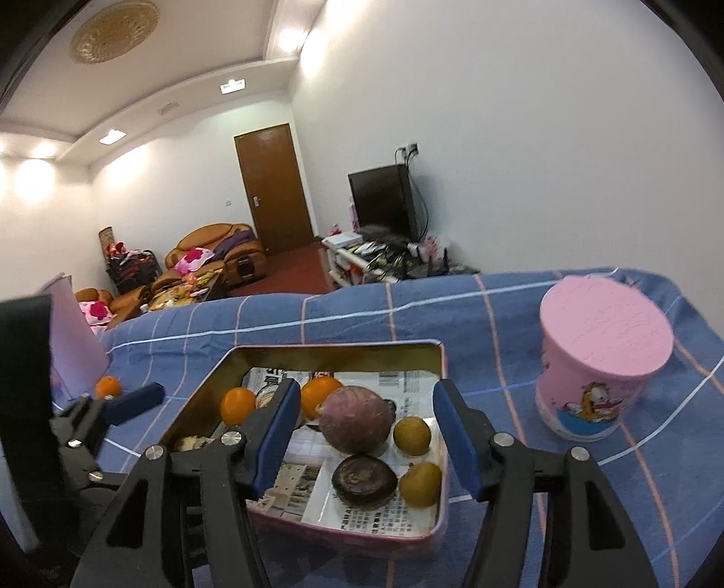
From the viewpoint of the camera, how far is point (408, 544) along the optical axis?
86 mm

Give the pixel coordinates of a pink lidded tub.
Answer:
[601,348]

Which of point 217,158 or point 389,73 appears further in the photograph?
point 217,158

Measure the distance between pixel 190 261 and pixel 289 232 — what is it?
169.2 cm

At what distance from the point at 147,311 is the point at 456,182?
2063mm

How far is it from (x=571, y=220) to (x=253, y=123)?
14.292 ft

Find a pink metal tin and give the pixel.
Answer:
(339, 350)

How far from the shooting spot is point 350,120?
1903 millimetres

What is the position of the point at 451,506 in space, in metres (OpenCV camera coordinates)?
(0.052, 0.117, 0.131)

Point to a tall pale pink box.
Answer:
(72,335)

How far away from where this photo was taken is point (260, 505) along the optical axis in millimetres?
147

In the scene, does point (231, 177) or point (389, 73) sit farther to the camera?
point (231, 177)

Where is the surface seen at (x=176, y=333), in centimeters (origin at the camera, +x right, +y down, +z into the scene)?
(-26.0, 2.9, 32.0)

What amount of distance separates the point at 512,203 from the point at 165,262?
13.293 ft

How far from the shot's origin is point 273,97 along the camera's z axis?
10.547 feet

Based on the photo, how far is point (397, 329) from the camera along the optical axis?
0.249 metres

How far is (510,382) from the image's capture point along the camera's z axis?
8.12 inches

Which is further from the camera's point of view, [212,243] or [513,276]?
[212,243]

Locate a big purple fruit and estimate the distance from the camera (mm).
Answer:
[355,418], 158 mm

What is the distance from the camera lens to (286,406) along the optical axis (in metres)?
0.098

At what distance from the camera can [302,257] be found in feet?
12.470
